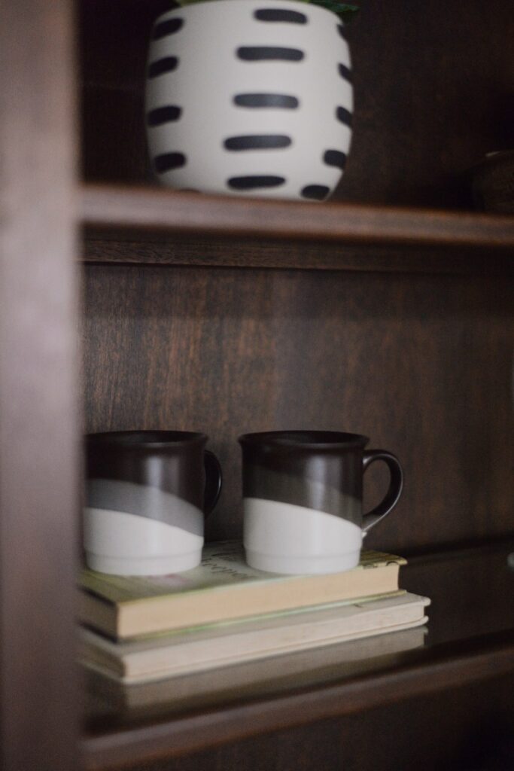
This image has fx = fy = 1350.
### How long is the stack of book from one end to the other, in m? Number only.
0.218

### Check whether the mug handle at pixel (390, 491) measures more than 0.05 m from side to side. Answer yes or no.
No.

### What's the physical length of the mug rim at pixel (305, 440), in m? Number only.
0.090

### Estimate the actual length of the mug handle at pixel (390, 491). Give it in m. Number only.
0.061

